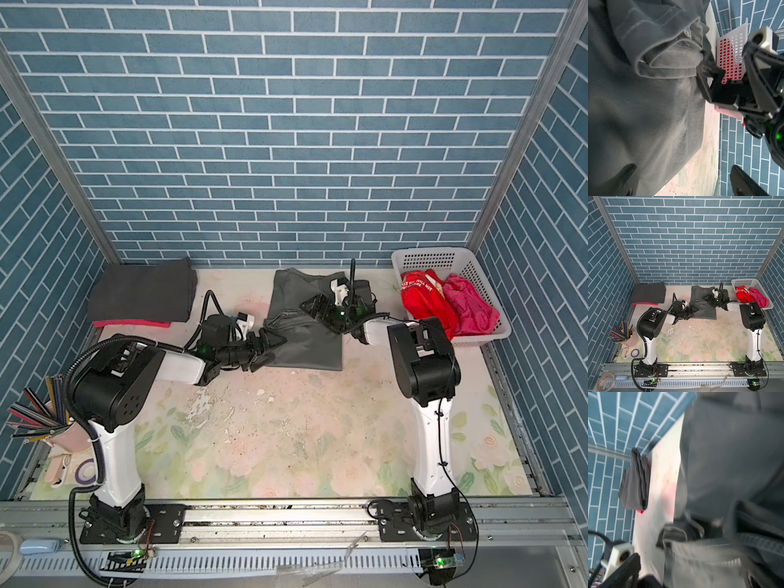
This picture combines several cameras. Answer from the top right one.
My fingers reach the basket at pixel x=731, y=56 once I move 0.189 metres to the right, 0.060 metres up and 0.394 metres forward.
